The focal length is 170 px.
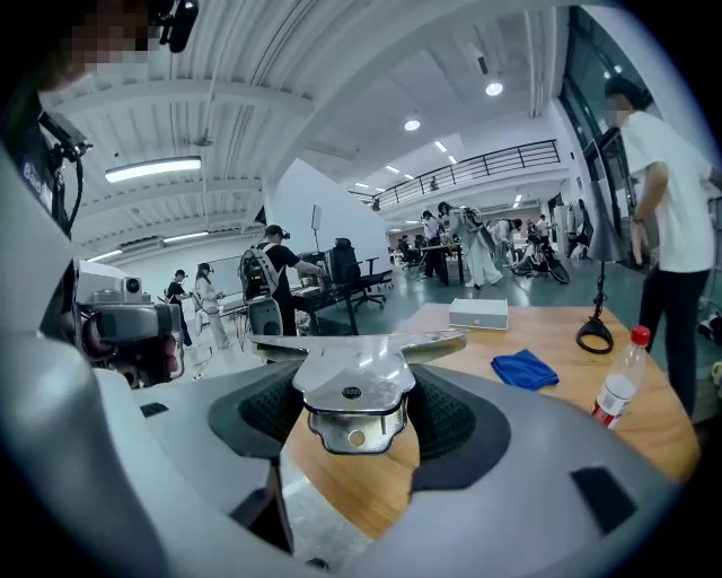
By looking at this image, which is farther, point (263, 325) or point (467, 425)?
point (263, 325)

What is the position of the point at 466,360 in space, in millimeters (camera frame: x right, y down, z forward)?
(343, 241, 471)

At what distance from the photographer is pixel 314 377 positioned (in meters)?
0.077

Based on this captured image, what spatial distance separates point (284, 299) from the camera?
155.5cm

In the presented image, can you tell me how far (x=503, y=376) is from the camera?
0.342 m

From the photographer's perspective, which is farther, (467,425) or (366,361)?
(366,361)

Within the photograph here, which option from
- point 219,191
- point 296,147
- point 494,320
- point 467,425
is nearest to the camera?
point 467,425

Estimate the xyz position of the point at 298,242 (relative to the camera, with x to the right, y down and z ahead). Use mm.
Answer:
(-1069, -761, 2819)

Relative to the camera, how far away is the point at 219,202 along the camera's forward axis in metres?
2.713

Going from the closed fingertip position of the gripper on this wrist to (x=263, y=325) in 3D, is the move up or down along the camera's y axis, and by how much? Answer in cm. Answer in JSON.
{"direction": "down", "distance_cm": 33.4}

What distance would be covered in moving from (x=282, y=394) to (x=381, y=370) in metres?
0.050

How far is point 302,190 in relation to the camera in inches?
113.53

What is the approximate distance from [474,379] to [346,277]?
8.041 feet

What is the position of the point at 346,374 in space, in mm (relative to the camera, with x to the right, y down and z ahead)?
(-6, 44, 79)

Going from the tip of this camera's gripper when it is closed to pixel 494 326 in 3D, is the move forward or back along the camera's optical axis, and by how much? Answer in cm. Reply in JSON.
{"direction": "forward", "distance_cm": 46.9}

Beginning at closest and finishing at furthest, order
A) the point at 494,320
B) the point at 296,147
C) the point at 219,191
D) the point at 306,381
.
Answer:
the point at 306,381
the point at 494,320
the point at 296,147
the point at 219,191

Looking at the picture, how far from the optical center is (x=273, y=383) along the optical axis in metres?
0.066

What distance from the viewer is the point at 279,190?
254.4cm

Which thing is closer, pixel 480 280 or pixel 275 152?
pixel 275 152

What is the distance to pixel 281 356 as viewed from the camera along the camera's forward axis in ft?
0.310

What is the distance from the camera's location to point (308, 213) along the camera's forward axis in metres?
2.973

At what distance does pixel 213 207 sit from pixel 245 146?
1.985 m

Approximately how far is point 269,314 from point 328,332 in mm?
814

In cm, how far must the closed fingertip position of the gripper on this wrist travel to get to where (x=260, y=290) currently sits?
153.3

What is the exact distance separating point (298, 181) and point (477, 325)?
3.475 metres

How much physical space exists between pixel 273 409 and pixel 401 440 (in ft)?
1.193

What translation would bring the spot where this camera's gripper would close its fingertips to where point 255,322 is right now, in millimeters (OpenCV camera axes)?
(-987, 295, 1352)
